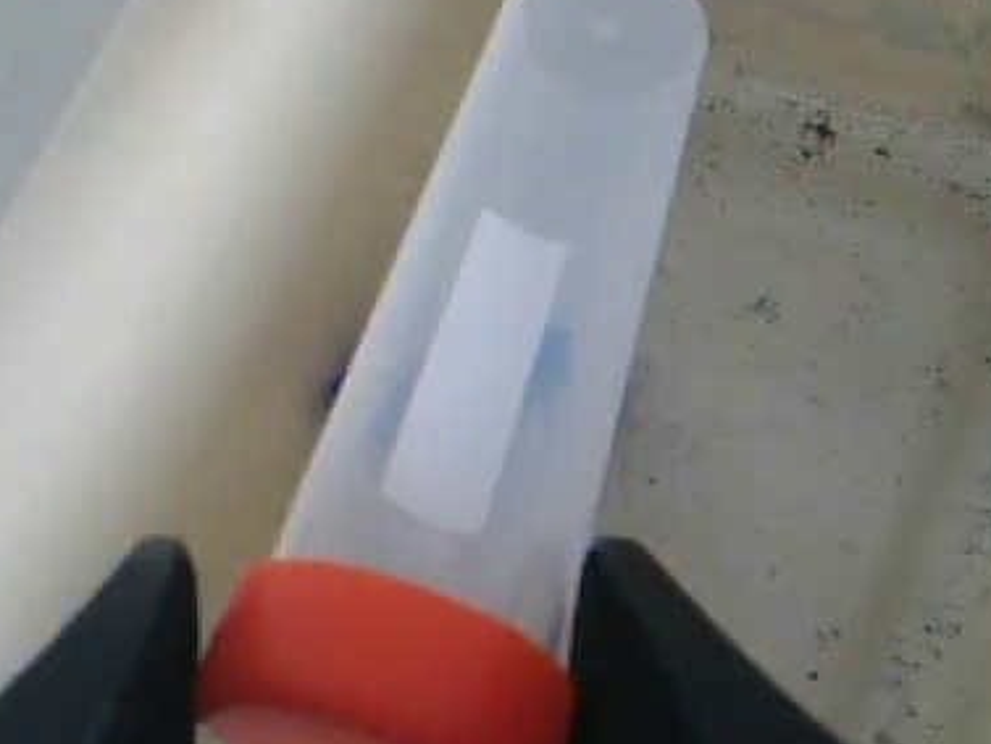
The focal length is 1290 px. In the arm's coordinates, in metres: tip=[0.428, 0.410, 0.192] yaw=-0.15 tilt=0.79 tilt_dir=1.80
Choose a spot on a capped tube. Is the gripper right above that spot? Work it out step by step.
Capped tube: pixel (513, 290)
Spot straight below the gripper: (386, 631)
Error right in the image ~ 0.010 m
Error up in the image ~ 0.036 m
Image right, in the arm's axes = (cos(yaw), sin(yaw)) = (cos(-0.15), sin(-0.15)) = (0.989, -0.149)
Image up, in the arm's axes = (-sin(yaw), cos(yaw)) = (0.149, 0.989)
Move = error right * image right + error up * image up = 0.010 * (0.989, -0.149) + 0.036 * (0.149, 0.989) = (0.015, 0.034) m
Target = tip + move = (0.428, 0.410) + (0.015, 0.034) = (0.443, 0.444) m
Length of the move = sqrt(0.015**2 + 0.034**2) = 0.037 m
Lined up (within 0.02 m)? 0.037 >= 0.02, so no
